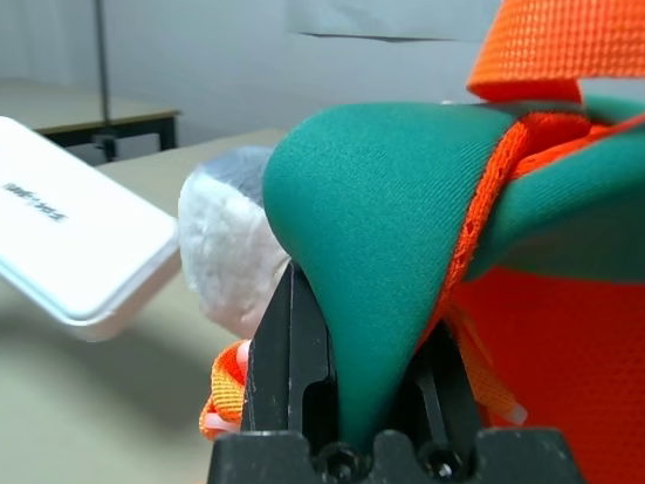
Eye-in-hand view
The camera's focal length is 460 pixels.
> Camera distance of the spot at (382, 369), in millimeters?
around 82 millimeters
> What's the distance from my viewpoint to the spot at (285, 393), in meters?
around 0.080 meters
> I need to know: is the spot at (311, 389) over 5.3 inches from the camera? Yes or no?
no
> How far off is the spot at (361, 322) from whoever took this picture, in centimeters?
around 8.3 centimeters
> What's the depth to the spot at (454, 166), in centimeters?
around 8.2 centimeters
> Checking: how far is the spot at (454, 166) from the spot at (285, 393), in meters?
around 0.050 meters
